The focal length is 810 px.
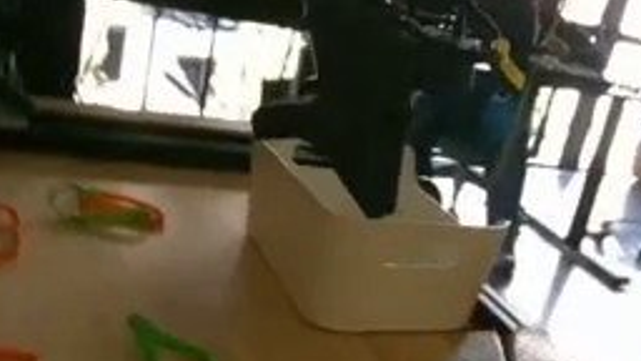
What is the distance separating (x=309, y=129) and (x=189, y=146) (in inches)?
12.01

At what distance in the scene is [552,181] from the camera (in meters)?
3.700

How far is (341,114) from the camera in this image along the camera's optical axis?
520mm

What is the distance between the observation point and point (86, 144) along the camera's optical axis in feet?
2.460

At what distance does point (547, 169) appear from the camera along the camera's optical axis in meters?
3.713

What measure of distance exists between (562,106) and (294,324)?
3309 millimetres

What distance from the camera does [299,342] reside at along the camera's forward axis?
0.497 metres

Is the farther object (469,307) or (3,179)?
(3,179)

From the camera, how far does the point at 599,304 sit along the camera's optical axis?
296.5 cm

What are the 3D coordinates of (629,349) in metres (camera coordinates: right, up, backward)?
(1.046, -0.571, -2.611)

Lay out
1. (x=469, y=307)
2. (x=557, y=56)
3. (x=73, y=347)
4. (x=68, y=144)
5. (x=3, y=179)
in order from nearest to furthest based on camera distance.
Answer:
(x=73, y=347) → (x=469, y=307) → (x=3, y=179) → (x=68, y=144) → (x=557, y=56)

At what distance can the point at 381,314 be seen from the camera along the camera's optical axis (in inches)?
20.47

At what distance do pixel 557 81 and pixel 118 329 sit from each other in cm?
247.5

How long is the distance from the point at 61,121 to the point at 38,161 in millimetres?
71

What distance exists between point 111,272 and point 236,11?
704 mm

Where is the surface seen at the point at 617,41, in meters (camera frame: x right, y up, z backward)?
(1.563, 0.735, -4.149)

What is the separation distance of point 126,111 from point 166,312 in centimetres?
38.5

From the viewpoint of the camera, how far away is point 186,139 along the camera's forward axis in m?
0.797

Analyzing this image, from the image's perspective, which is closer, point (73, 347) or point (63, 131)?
point (73, 347)

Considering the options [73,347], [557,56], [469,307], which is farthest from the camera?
[557,56]

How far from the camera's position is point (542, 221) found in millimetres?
3533

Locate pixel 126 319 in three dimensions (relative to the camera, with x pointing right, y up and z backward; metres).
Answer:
(-0.111, -0.081, -0.486)

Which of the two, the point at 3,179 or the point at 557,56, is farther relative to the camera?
the point at 557,56
